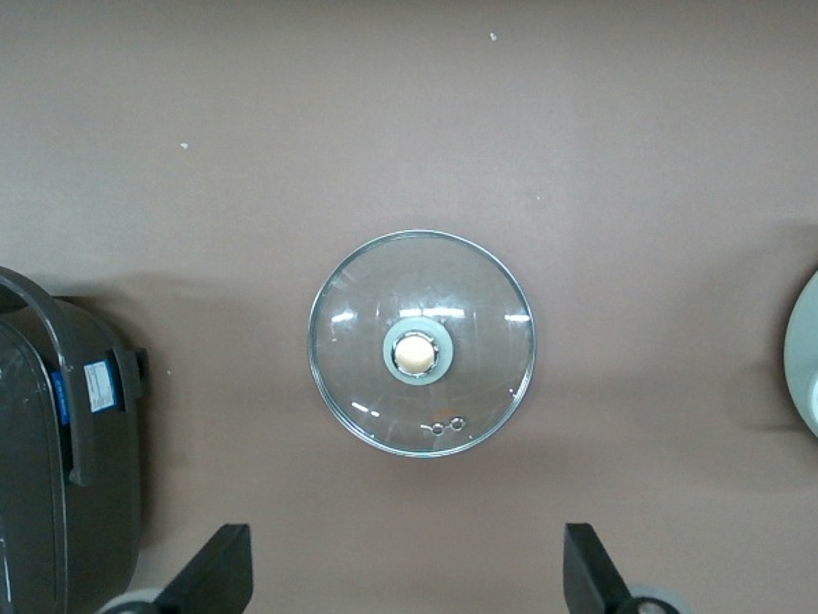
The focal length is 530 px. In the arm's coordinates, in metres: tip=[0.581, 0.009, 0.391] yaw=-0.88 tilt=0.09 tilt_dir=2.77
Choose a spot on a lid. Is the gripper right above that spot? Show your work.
Lid: at (421, 339)
Where the gripper would land: (463, 343)
Error right in the picture ~ -0.037 m
Error up in the picture ~ 0.013 m
Picture right, in the arm's axes = (cos(yaw), sin(yaw)) = (cos(-0.88), sin(-0.88)) = (0.637, -0.771)
Picture up, in the arm's axes = (-sin(yaw), cos(yaw)) = (0.771, 0.637)
Move = error right * picture right + error up * picture up = -0.037 * (0.637, -0.771) + 0.013 * (0.771, 0.637) = (-0.014, 0.037) m
Target = tip + move = (0.581, 0.009) + (-0.014, 0.037) = (0.567, 0.046) m
Length of the move = sqrt((-0.014)**2 + 0.037**2) = 0.040 m
Lined up (within 0.02 m)? 0.040 >= 0.02, so no
